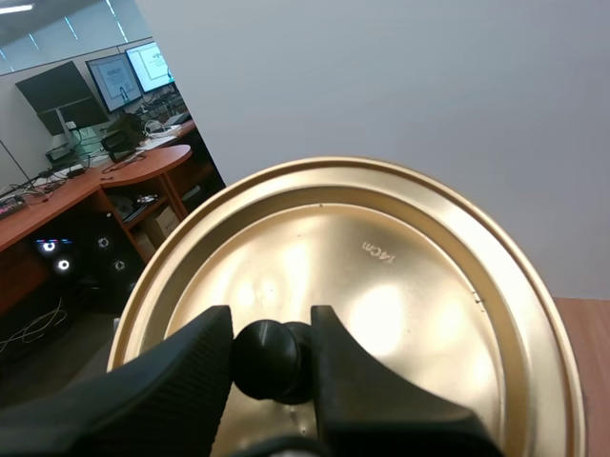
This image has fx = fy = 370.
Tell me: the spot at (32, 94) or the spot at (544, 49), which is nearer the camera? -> Looks like the spot at (544, 49).
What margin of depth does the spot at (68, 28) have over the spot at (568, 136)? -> The spot at (68, 28) sits 2.77 m further back.
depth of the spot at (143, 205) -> The depth is 2.50 m.
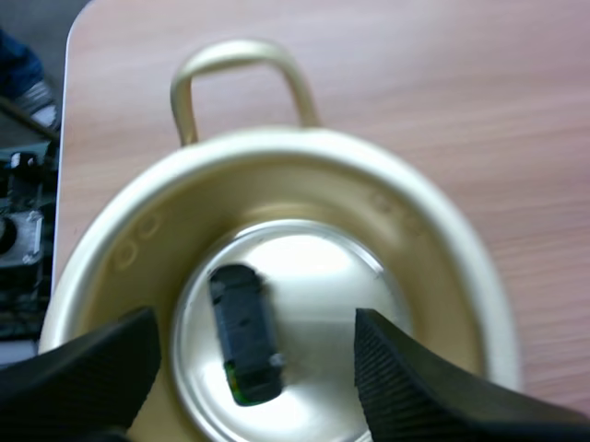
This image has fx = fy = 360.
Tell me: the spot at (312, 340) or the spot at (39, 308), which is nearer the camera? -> Looks like the spot at (312, 340).
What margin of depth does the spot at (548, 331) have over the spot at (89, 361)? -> The spot at (548, 331) sits 0.10 m further back.
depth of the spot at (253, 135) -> The depth is 0.14 m.
